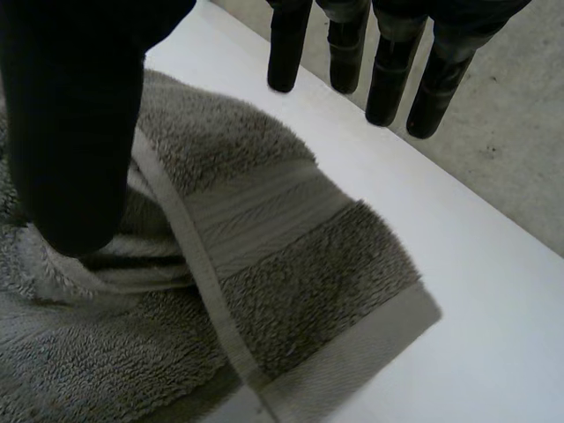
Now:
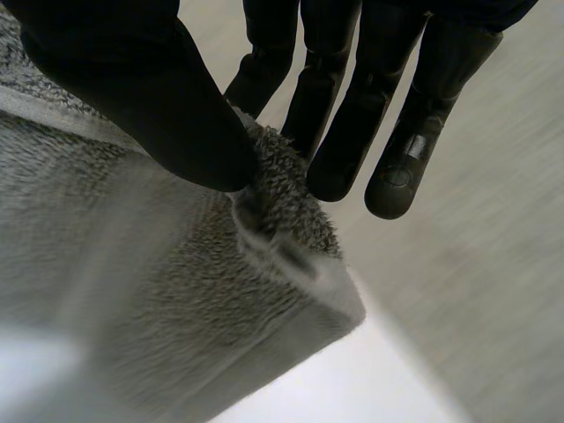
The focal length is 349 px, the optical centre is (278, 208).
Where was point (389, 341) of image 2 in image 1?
out of view
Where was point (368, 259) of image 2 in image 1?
[544, 198]
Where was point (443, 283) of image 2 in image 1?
out of view
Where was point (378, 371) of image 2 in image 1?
out of view
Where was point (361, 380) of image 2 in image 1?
out of view
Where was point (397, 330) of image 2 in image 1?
out of view
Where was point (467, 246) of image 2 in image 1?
out of view
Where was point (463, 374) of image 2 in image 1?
out of view
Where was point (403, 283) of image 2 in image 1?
out of view
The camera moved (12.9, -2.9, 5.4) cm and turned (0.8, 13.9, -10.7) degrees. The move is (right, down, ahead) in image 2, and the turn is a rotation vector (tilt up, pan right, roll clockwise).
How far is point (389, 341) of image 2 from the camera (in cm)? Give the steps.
In image 1: out of view, so can't triangulate
Depth by eye ≈ 59.1 cm
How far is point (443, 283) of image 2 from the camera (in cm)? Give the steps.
In image 1: out of view, so can't triangulate
Depth by eye ≈ 55.5 cm
